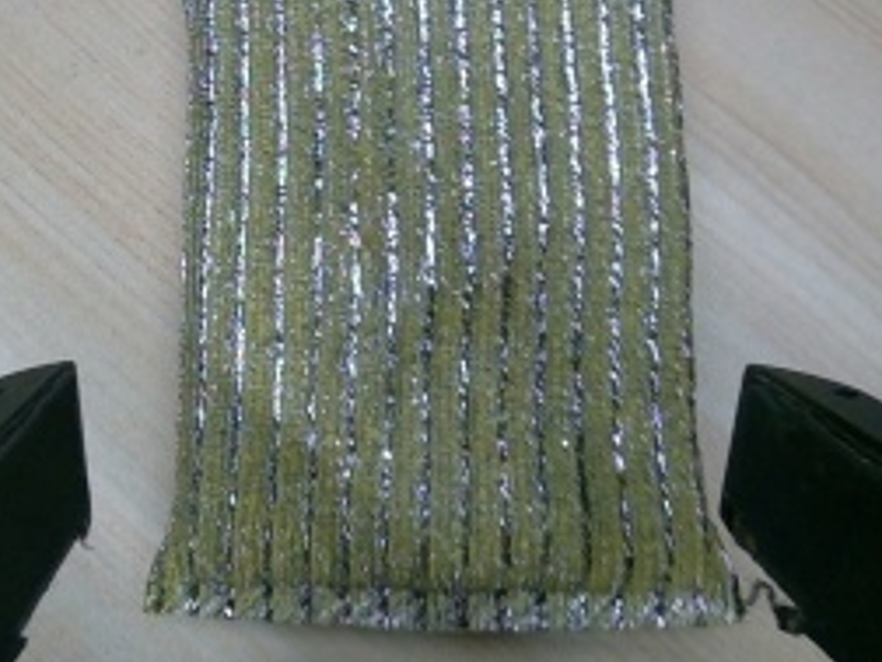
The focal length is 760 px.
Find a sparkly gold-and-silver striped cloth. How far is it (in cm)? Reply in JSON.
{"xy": [439, 467], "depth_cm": 13.5}
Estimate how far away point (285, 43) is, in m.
0.149
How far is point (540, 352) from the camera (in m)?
0.137
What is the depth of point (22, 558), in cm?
7.8
